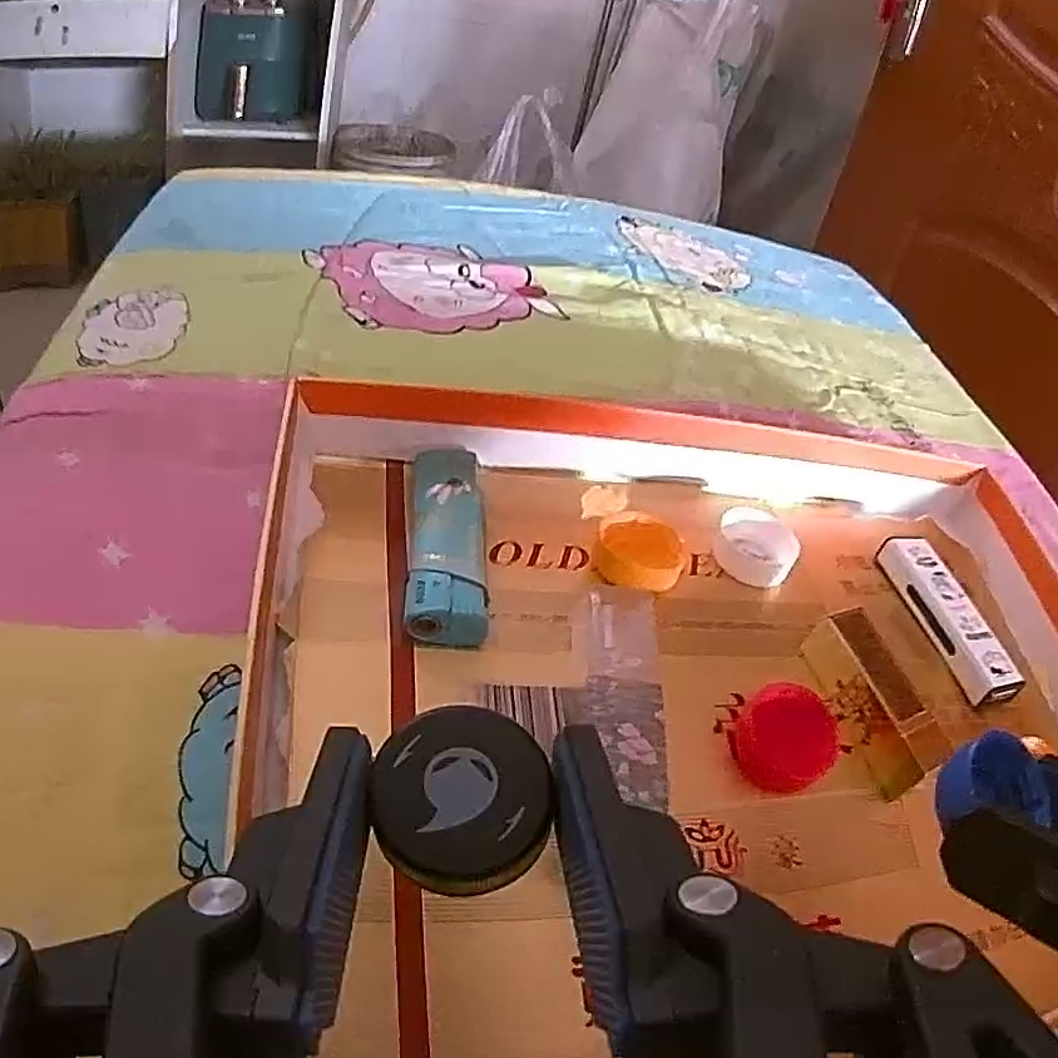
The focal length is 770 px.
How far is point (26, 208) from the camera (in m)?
1.382
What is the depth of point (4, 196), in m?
1.404
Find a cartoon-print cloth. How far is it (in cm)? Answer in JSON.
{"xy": [72, 552], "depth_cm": 21.7}
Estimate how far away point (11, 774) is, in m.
0.164
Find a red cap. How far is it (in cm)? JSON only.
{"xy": [781, 735], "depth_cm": 19.3}
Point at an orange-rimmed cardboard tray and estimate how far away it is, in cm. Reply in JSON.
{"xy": [262, 626], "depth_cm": 18.2}
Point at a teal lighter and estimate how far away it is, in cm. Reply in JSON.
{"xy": [445, 562], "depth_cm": 21.7}
